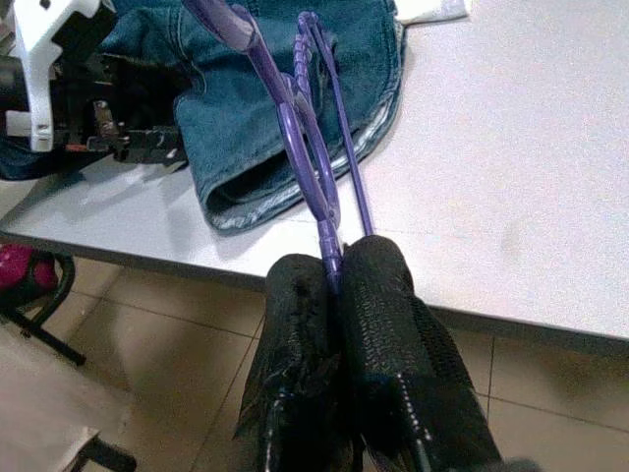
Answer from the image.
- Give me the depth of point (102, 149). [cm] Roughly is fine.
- 26 cm.
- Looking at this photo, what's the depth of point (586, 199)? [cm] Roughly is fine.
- 20 cm.
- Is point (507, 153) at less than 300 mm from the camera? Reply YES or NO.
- YES.
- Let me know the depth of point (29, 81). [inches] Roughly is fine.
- 9 in.
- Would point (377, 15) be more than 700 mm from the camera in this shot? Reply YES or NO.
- NO.
